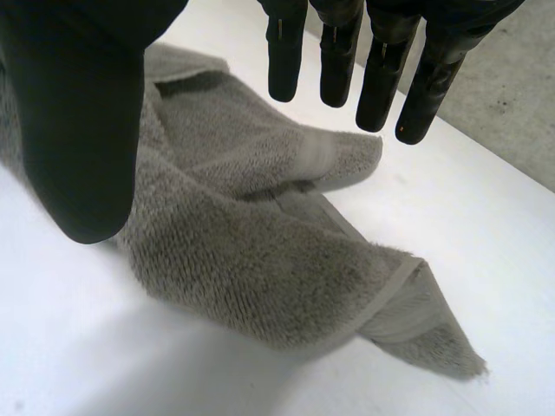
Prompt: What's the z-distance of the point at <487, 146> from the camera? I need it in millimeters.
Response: I'd say 636 mm.

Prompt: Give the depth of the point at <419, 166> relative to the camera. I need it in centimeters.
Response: That's 49.2 cm.

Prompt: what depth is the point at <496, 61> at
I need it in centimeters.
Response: Roughly 58.8 cm.

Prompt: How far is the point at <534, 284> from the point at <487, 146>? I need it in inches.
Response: I get 12.8 in.

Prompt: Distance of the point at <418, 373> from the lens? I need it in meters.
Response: About 0.277 m from the camera.

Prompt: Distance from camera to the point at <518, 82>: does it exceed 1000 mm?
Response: no

